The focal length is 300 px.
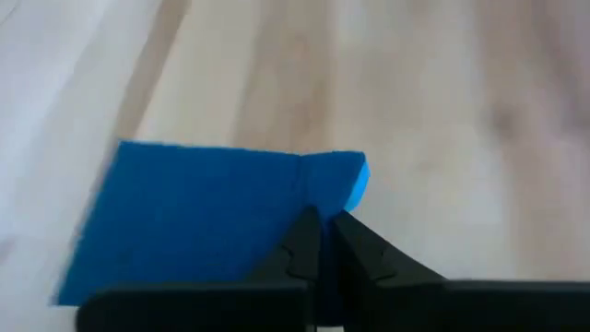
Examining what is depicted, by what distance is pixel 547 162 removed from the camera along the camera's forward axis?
0.17 meters

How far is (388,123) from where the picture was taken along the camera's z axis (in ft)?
0.62

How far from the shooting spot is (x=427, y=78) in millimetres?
207

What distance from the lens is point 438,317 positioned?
0.04 m

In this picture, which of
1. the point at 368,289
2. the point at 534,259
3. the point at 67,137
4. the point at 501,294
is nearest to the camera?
the point at 501,294

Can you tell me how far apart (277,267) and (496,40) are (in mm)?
259

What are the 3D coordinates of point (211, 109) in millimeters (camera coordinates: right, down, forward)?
(-54, -38, 192)

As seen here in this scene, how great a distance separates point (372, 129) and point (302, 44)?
0.09m

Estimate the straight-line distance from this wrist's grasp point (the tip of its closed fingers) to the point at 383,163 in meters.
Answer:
0.08

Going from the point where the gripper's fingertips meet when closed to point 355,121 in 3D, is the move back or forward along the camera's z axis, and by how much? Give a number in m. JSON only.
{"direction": "forward", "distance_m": 0.079}

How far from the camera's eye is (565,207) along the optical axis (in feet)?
0.53

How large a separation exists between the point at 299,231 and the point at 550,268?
0.468ft

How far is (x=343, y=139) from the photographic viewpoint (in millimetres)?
181

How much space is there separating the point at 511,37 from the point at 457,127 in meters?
0.11

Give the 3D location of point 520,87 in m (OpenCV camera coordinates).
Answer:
(0.155, -0.056, 0.203)

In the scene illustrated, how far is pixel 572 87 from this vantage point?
20.2cm

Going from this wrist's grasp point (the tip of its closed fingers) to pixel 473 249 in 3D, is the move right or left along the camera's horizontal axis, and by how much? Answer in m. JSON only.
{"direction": "right", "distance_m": 0.080}

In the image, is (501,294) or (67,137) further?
(67,137)

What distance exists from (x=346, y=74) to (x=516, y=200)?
128mm

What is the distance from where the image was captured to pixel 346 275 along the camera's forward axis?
0.08 meters

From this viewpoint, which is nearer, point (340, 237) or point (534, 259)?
point (340, 237)

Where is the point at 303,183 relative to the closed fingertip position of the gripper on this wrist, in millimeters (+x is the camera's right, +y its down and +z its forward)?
(-7, -13, 2)

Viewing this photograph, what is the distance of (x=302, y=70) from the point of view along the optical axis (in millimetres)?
210

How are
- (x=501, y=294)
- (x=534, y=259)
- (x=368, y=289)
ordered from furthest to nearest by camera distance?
(x=534, y=259), (x=368, y=289), (x=501, y=294)

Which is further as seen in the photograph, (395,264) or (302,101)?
(302,101)

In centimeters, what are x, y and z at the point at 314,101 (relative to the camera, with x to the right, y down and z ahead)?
(1.3, -4.4, 19.6)
